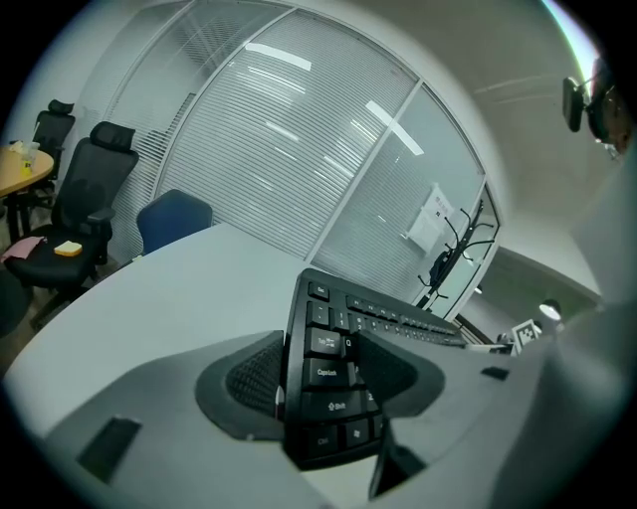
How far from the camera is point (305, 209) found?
0.821 metres

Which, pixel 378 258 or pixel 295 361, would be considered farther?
pixel 378 258

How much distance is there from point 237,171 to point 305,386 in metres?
0.919

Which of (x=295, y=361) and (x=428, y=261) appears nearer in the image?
(x=295, y=361)

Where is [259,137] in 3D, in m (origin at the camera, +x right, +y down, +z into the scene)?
(-0.321, -0.628, 0.640)

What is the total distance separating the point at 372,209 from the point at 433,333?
847 mm

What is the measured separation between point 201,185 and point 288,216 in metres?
0.538

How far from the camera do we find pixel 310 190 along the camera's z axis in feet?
2.586

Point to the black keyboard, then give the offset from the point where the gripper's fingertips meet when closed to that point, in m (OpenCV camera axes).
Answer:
(333, 342), offset (0.003, 0.014, -0.005)

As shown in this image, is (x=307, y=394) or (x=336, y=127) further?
(x=336, y=127)

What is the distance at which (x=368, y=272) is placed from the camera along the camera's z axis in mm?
1046

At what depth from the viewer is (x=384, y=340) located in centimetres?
8.9

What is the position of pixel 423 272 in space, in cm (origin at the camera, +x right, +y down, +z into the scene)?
(89.3, 15.0, 113.3)

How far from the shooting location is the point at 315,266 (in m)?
0.910

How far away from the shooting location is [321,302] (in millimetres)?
117

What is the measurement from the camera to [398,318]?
138 mm

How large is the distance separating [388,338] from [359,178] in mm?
877

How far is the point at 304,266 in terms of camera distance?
0.811 m
